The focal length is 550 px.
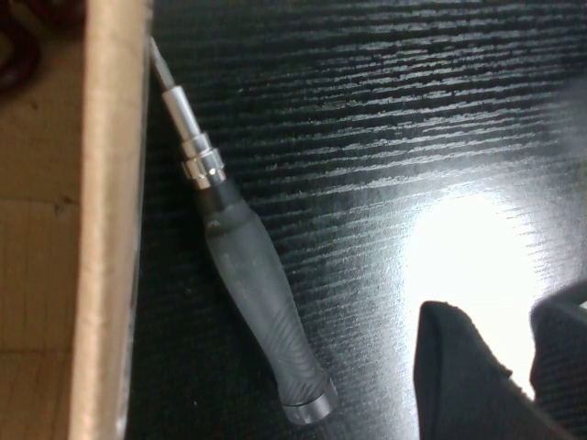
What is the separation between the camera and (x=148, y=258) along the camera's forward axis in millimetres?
199

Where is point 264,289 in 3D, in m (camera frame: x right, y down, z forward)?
(-0.009, 0.020, 0.195)

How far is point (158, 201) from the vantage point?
197mm

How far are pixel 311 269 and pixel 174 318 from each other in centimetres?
5.5

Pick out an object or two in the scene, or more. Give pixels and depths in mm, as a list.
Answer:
- black-handled screwdriver (247,275): 192 mm

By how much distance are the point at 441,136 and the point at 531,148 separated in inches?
1.71

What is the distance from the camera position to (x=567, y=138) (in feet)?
0.792

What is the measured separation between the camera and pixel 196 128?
19.0 cm

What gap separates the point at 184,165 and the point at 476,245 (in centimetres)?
12.7

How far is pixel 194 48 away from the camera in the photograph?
0.192 m

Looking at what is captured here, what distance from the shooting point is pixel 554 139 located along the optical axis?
0.786 ft

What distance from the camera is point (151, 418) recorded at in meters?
0.209

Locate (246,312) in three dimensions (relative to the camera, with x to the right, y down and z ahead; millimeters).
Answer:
(-16, 28, 197)

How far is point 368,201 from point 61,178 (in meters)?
0.112

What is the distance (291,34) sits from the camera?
20.1cm
